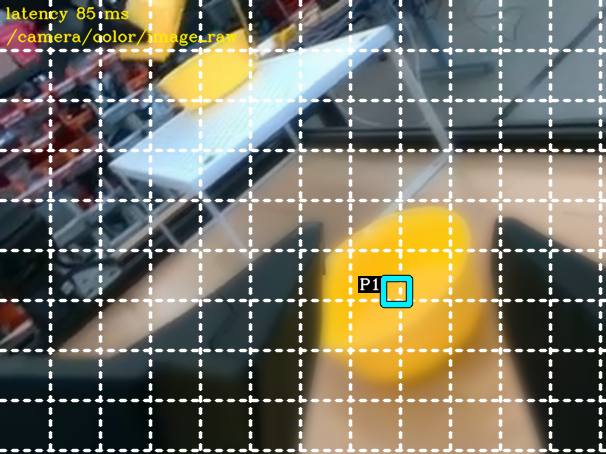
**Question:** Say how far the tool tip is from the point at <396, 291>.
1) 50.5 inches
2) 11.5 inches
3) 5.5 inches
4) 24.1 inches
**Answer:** 2)

